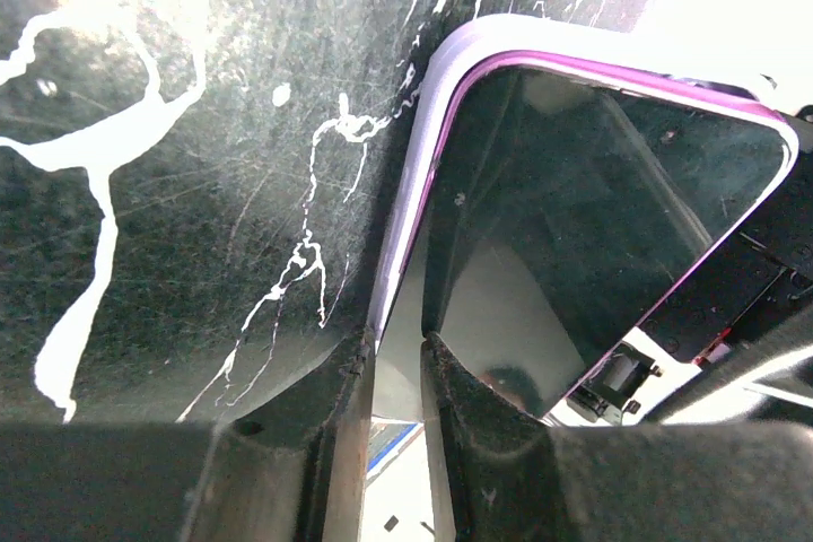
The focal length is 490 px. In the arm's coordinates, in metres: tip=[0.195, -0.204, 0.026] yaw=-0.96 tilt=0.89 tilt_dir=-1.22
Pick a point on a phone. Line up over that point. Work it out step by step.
Phone: pixel (593, 166)
Spot straight below the gripper: (395, 333)
Gap right in the image: about 0.037 m
Gap up in the image: about 0.062 m
Image right, in the arm's axes = (cos(yaw), sin(yaw)) = (cos(-0.96), sin(-0.96)) = (0.574, -0.819)
Image up, in the arm's axes = (-sin(yaw), cos(yaw)) = (0.819, 0.574)
Move = gap right * image right + gap up * image up = 0.037 * (0.574, -0.819) + 0.062 * (0.819, 0.574) = (0.072, 0.005) m
New position = tip + move = (0.195, -0.204) + (0.072, 0.005) = (0.267, -0.199) m
Length of the move = sqrt(0.072^2 + 0.005^2) = 0.072 m
Lined up already (within 0.02 m)? 0.072 >= 0.02, so no
